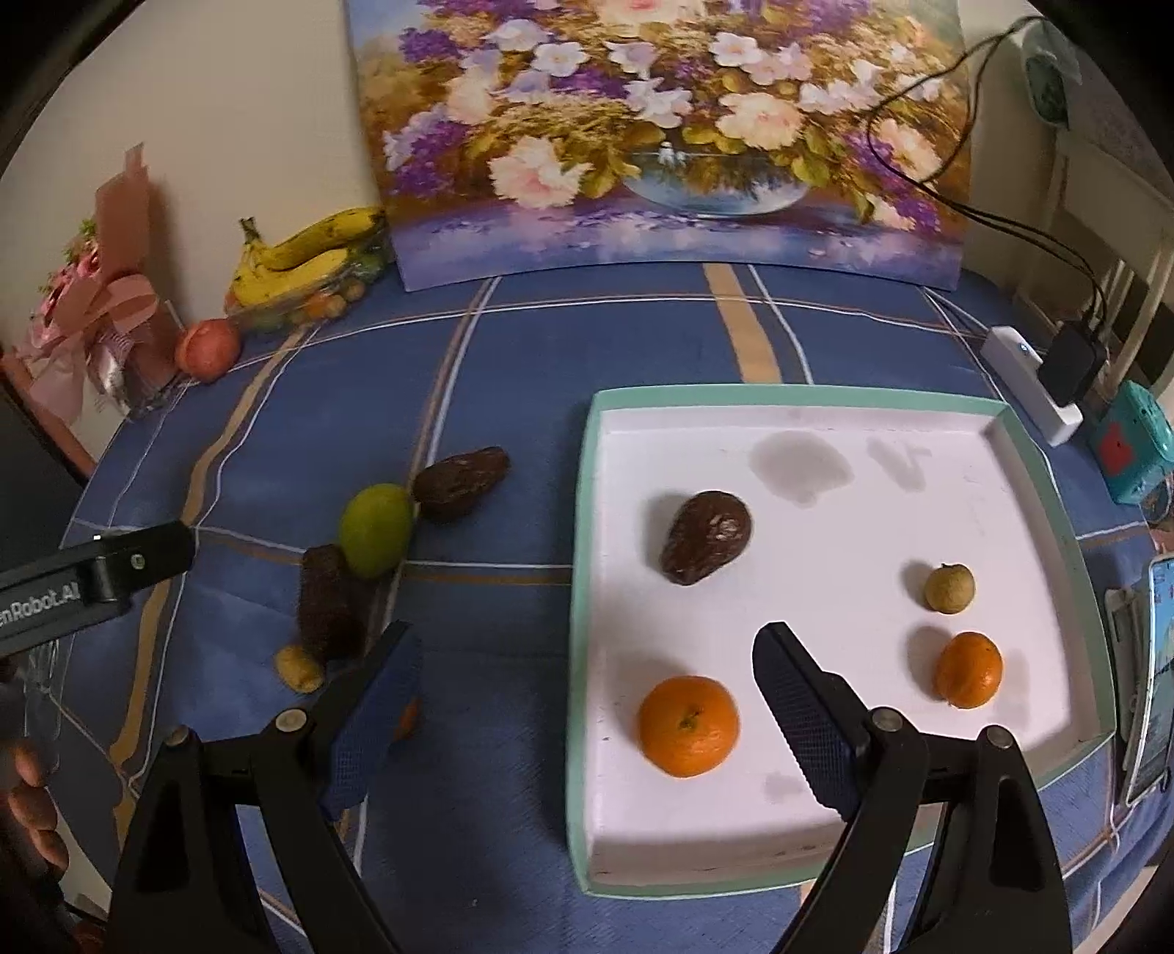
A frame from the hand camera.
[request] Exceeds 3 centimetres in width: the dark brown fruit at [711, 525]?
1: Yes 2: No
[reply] 1
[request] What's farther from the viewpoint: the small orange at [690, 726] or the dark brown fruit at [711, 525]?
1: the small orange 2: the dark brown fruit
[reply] 2
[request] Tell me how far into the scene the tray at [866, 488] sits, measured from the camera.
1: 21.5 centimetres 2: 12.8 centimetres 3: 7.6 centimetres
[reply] 1
